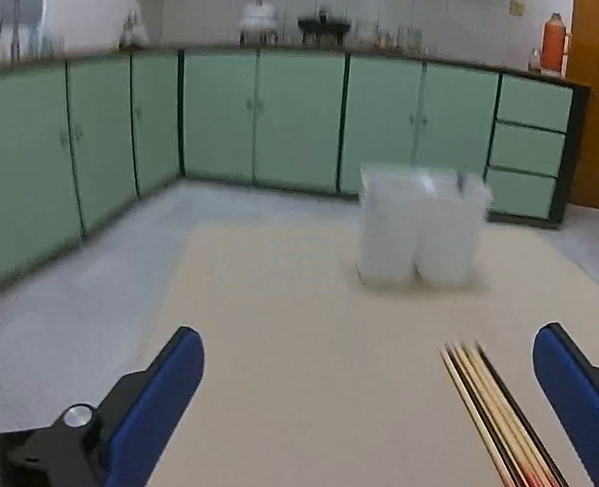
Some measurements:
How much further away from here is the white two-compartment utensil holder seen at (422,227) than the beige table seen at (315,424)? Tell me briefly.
Roughly 0.15 m farther from the camera.
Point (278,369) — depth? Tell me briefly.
Maybe 0.36 m.
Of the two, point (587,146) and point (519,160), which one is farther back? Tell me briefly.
Point (587,146) is deeper.
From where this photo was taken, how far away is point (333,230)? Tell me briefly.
It's 0.62 m away.
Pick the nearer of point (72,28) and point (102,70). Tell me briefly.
Point (102,70) is closest.
